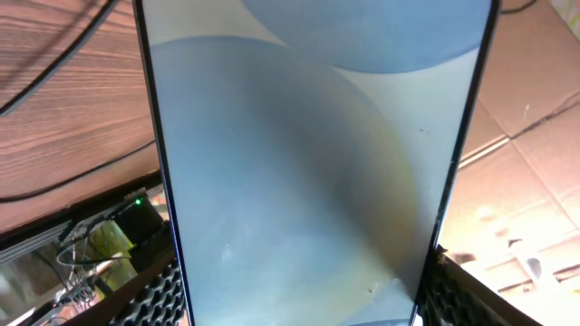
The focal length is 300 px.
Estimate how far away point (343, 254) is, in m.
0.09
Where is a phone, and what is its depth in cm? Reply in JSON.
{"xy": [313, 91], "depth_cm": 6.8}
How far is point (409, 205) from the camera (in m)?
0.08
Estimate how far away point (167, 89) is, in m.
0.07
